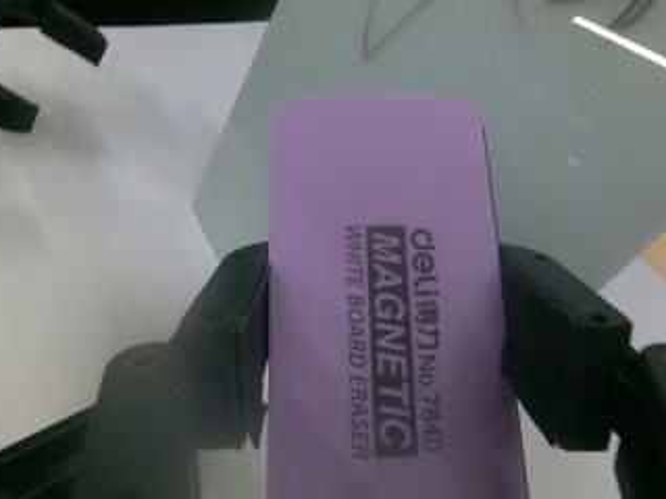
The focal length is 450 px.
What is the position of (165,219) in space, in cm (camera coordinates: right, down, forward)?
(-11.1, -2.0, 30.1)

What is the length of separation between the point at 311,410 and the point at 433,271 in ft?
0.109

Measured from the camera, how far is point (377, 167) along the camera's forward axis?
0.088 metres

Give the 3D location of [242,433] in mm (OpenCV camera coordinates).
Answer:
(-14, 30, 72)

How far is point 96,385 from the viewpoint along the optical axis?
0.220 meters

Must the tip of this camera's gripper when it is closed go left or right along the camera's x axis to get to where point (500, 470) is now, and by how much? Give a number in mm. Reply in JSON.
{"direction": "right", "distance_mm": 18}

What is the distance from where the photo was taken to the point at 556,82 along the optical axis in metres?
0.140

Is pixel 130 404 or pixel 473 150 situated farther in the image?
pixel 473 150

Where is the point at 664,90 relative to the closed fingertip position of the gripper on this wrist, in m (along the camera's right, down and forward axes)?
(0.078, -0.051, 0.007)

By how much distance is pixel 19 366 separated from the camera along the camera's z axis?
220 millimetres

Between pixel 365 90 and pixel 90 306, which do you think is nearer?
pixel 365 90

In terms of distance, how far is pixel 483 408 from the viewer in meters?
0.079

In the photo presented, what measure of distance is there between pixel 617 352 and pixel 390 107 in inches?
2.34

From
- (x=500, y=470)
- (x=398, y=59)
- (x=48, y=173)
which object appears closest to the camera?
(x=500, y=470)

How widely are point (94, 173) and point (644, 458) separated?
34.3 cm

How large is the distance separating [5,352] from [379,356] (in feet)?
0.736

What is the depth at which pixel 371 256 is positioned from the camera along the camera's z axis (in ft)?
0.276

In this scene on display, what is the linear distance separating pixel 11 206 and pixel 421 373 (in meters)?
0.304

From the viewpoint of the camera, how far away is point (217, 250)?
288 millimetres

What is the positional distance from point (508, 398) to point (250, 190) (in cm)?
20.6

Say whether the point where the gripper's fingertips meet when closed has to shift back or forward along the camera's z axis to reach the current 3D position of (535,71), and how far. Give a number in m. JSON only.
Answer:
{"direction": "forward", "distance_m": 0.033}

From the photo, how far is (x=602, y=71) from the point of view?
0.131 metres

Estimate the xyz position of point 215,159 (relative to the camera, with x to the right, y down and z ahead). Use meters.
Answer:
(-0.075, -0.058, 0.290)

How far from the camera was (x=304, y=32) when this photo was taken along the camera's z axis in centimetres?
22.9

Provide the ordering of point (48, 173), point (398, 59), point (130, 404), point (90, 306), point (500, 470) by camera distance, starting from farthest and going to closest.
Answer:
point (48, 173) → point (90, 306) → point (398, 59) → point (500, 470) → point (130, 404)

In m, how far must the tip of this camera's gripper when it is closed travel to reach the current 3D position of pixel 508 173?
0.070
